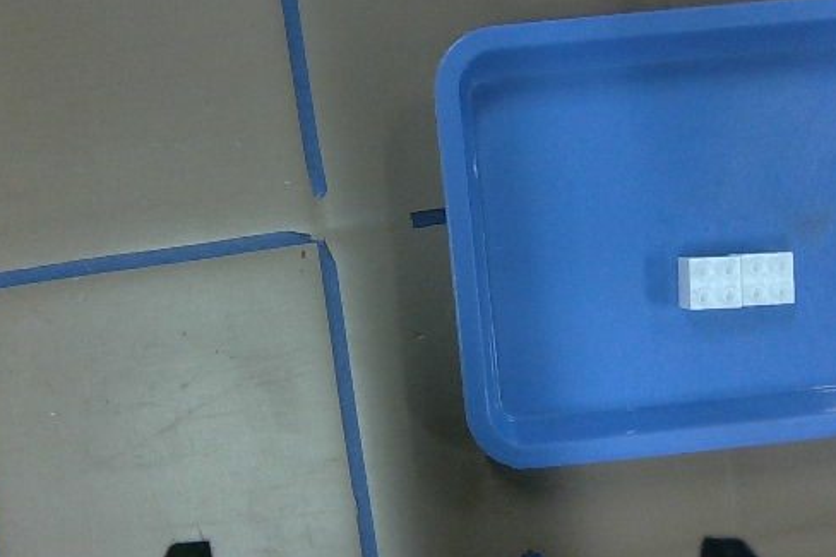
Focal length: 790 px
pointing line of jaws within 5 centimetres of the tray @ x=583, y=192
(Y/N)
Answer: N
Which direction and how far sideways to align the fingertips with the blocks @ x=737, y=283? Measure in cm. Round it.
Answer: Right: 20 centimetres
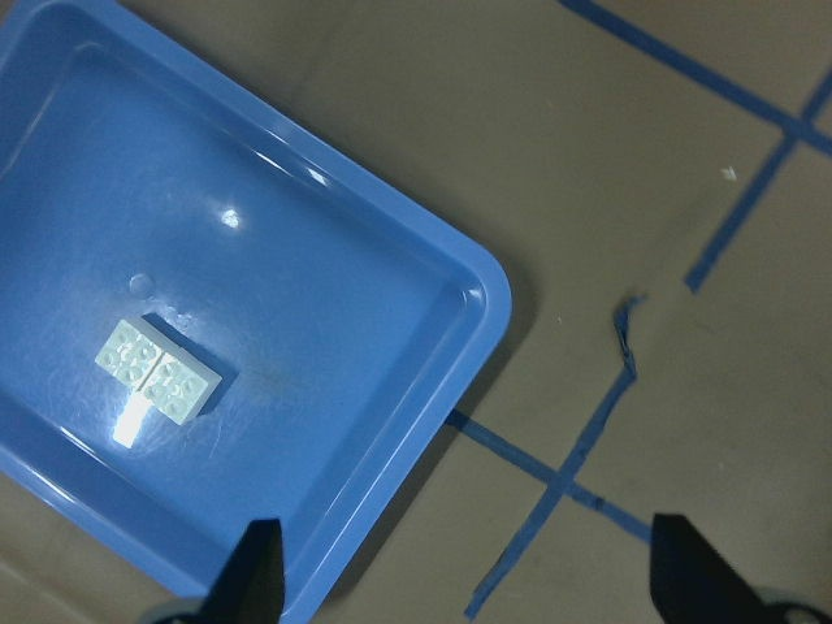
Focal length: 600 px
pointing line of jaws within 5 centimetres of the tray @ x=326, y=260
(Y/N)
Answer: N
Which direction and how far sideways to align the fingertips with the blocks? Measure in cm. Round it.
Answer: Left: 16 centimetres
